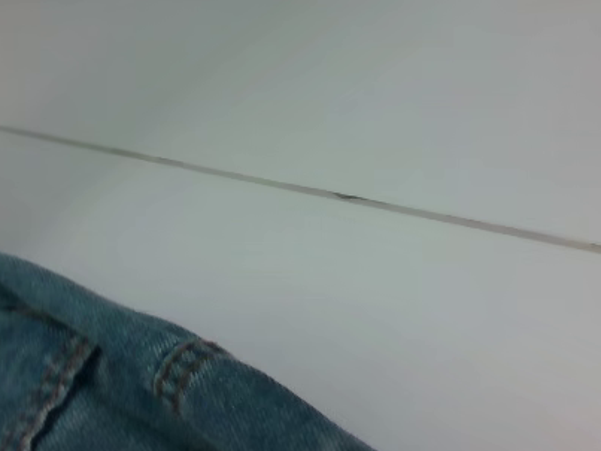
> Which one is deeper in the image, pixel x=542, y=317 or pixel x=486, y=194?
Pixel x=486, y=194
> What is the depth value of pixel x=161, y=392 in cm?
34.1 centimetres
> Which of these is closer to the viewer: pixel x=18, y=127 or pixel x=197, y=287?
Pixel x=197, y=287
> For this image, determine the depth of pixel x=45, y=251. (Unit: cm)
45.4 centimetres
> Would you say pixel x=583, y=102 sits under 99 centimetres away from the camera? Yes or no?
Yes
